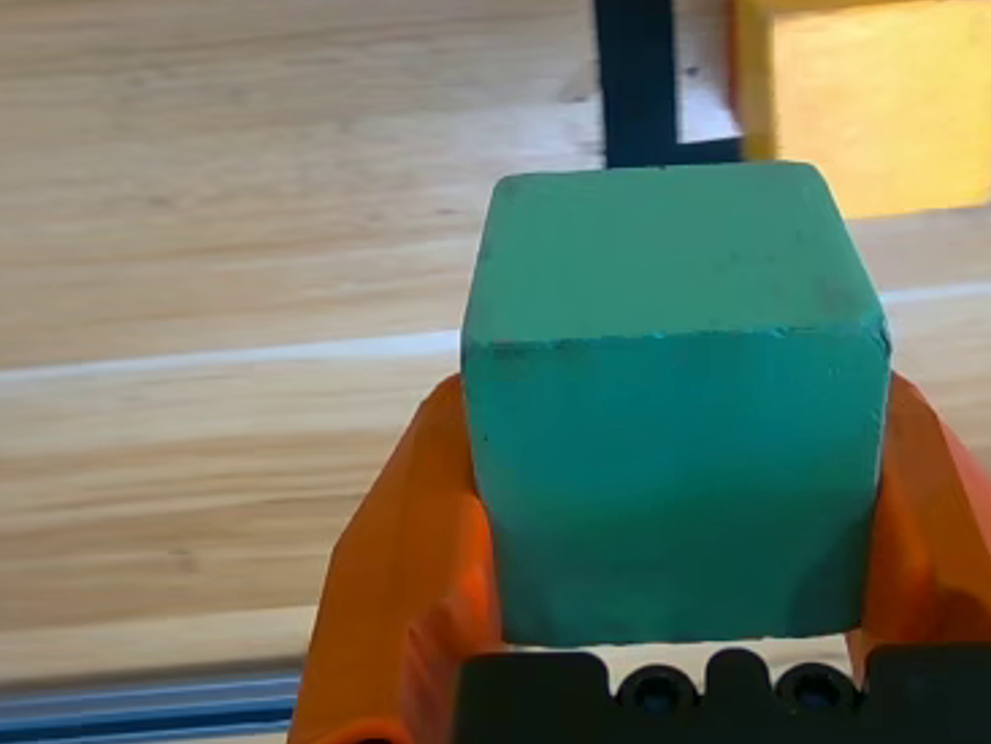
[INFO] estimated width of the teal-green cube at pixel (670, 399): 0.042 m
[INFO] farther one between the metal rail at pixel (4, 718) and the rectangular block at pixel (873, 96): The metal rail
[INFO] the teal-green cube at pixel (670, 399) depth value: 0.107 m
